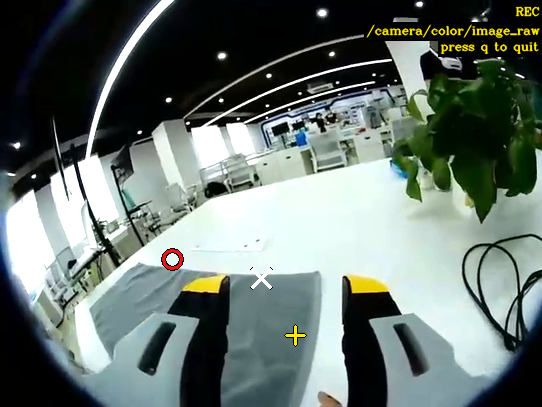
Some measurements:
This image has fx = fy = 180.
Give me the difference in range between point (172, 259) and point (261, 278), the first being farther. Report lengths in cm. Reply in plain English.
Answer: Looks like 17 cm.
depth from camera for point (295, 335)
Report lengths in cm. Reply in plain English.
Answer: Close to 18 cm.
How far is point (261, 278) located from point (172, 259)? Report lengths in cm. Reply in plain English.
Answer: I'd say 37 cm.
